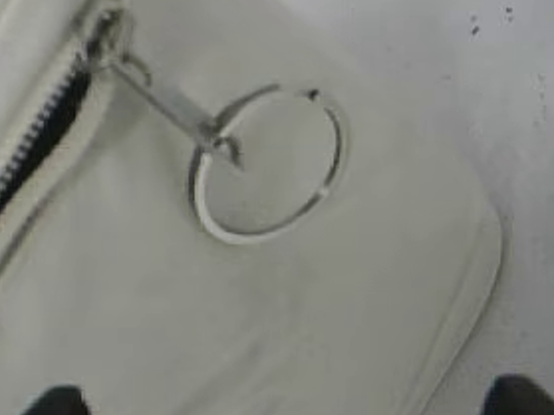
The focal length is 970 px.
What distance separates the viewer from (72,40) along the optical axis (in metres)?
0.15

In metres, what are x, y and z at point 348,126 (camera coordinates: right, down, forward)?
(0.015, -0.018, 0.211)

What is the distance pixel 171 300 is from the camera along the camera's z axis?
180mm

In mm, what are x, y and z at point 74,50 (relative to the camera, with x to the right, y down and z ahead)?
(-31, -24, 150)

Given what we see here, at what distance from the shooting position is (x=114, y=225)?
0.17 meters

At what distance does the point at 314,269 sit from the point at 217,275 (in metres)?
0.03

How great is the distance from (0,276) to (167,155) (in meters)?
0.04

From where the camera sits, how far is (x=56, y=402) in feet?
0.37

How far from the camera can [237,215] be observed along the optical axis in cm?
19.0

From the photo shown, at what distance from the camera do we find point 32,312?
0.523ft

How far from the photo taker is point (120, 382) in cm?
17.7

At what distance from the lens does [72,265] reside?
16.3cm

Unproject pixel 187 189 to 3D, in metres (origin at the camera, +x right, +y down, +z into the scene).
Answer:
(-0.016, -0.003, 0.179)

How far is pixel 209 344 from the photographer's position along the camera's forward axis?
190mm
